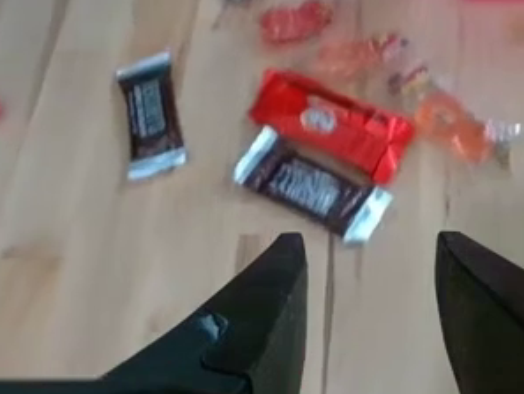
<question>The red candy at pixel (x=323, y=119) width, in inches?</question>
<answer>1.1 in</answer>
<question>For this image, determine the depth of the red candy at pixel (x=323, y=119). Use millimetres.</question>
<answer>288 mm</answer>
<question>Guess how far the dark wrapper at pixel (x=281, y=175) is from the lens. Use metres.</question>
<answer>0.283 m</answer>
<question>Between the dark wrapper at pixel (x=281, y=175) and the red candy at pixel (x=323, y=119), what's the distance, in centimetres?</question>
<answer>3.5 cm</answer>
